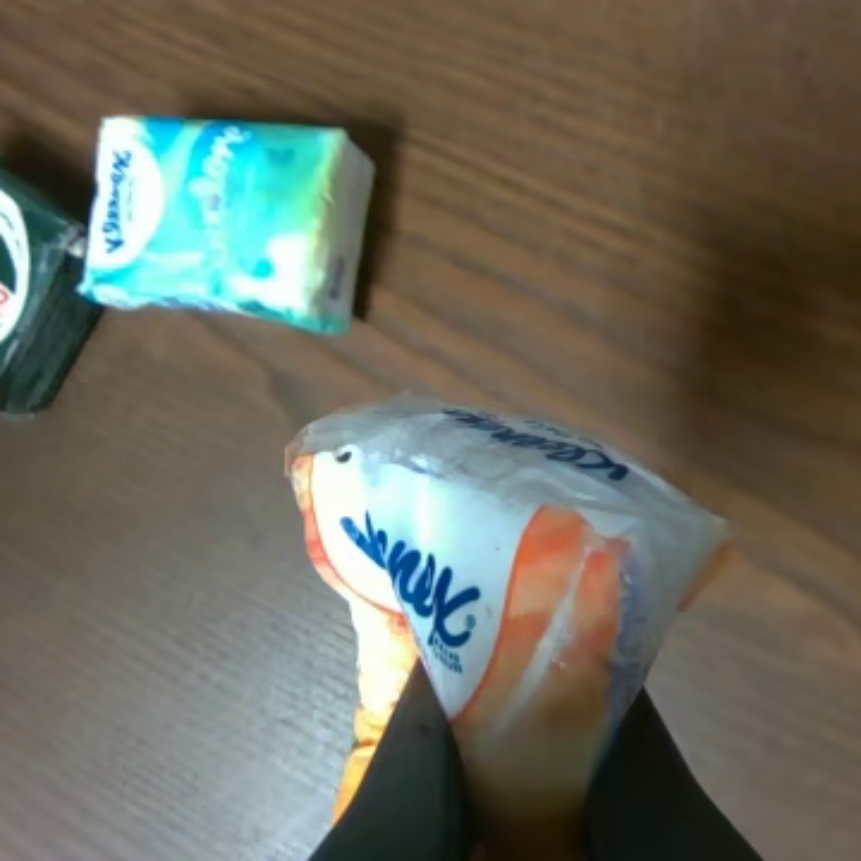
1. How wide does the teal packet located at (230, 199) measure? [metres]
0.050 m
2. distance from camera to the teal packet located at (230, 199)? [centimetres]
20.4 cm
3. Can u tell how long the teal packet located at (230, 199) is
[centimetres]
7.5 cm
